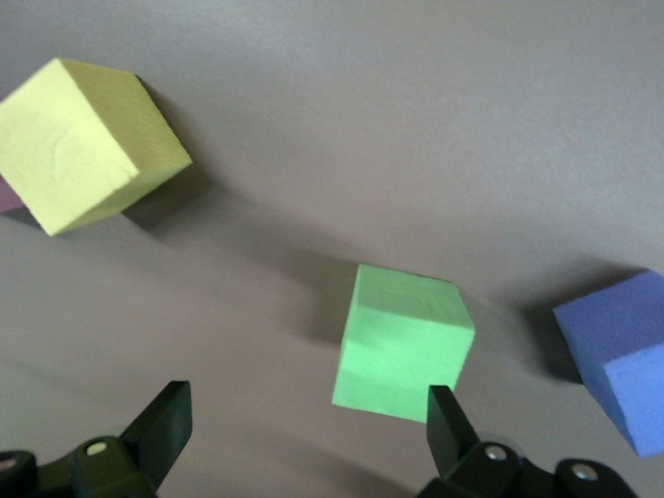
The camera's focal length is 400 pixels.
To get the green block at (409, 334) sliding toward the yellow block at (88, 144), which side of it do I hit, right or left, camera view?
Right
The arm nudges the green block at (409, 334) directly toward the purple block at (612, 327). In which image direction does the green block at (409, 334) move, right or left?
Right
In image pixels, stepping by dx = x of the yellow block at (88, 144) minus x of the purple block at (612, 327) moves you which way, right or left?
Left
